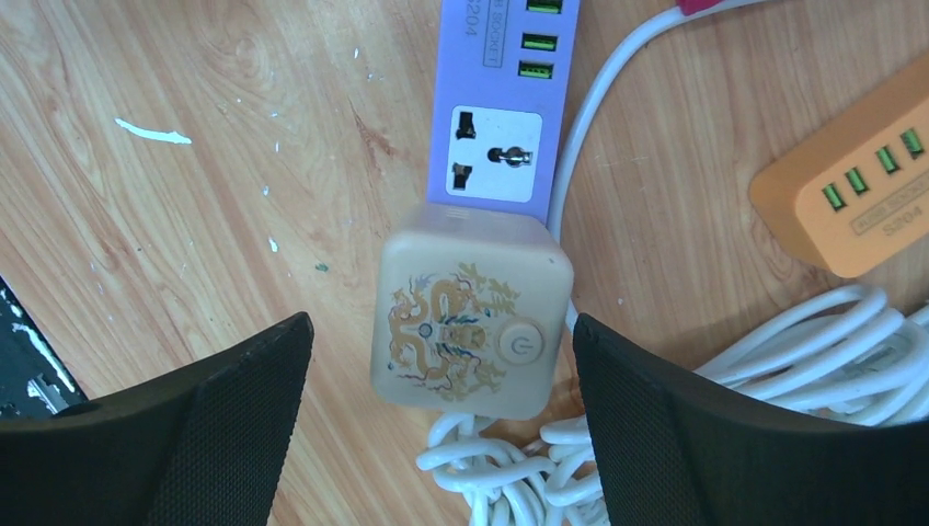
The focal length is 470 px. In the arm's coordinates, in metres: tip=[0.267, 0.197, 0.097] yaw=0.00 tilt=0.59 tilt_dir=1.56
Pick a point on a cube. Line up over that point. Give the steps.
Cube: pixel (474, 328)
Where the gripper would land: (441, 322)
Error right in the picture ≈ 0.011 m
Error up in the picture ≈ 0.003 m
Picture right, in the arm's axes = (cos(yaw), sin(yaw)) = (cos(0.00), sin(0.00)) = (1.000, 0.000)
Picture up, in the arm's axes = (-sin(yaw), cos(yaw)) = (0.000, 1.000)
Move = error right × picture right + error up × picture up = 0.011 × (1.000, 0.000) + 0.003 × (0.000, 1.000) = (0.011, 0.003) m
Target = tip + move = (0.267, 0.197) + (0.011, 0.003) = (0.278, 0.200) m
Length of the move = √(0.011² + 0.003²) = 0.011 m
Lined up before moving (within 0.02 m)? 0.011 < 0.02, so yes
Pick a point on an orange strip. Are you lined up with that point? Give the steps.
Orange strip: pixel (856, 197)
Where the gripper would land: (441, 322)
Error right in the picture ≈ 0.160 m
Error up in the picture ≈ 0.033 m
Picture right, in the arm's axes = (cos(yaw), sin(yaw)) = (cos(0.00), sin(0.00)) = (1.000, 0.000)
Picture up, in the arm's axes = (-sin(yaw), cos(yaw)) = (0.000, 1.000)
Move = error right × picture right + error up × picture up = 0.160 × (1.000, 0.000) + 0.033 × (0.000, 1.000) = (0.160, 0.033) m
Target = tip + move = (0.267, 0.197) + (0.160, 0.033) = (0.427, 0.230) m
Length of the move = √(0.160² + 0.033²) = 0.163 m
Lined up (within 0.02 m)? 0.163 ≥ 0.02, so no
